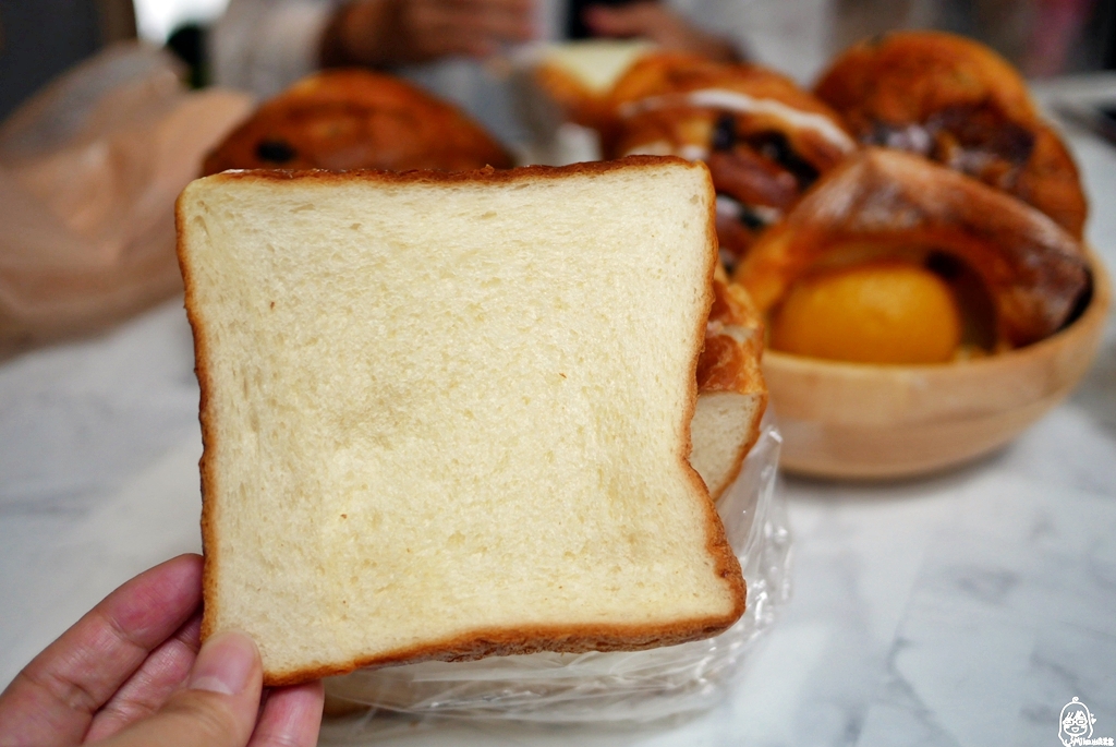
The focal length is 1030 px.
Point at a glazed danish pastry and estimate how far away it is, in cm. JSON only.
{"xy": [926, 232], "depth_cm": 38.4}
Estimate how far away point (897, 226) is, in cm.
38.2
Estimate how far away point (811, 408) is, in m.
0.382
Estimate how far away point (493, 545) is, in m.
0.299
